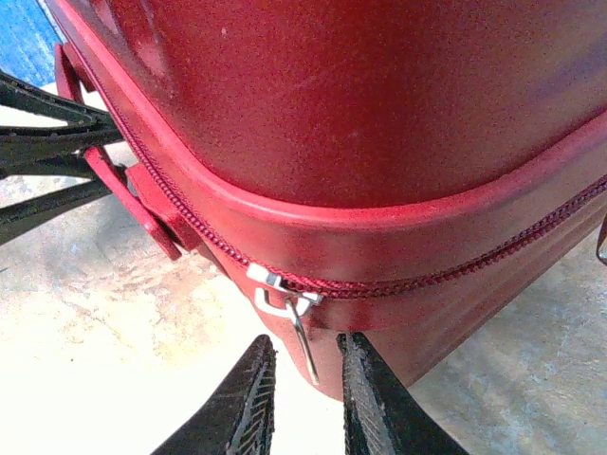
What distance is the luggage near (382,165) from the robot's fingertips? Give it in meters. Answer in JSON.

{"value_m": 0.058}

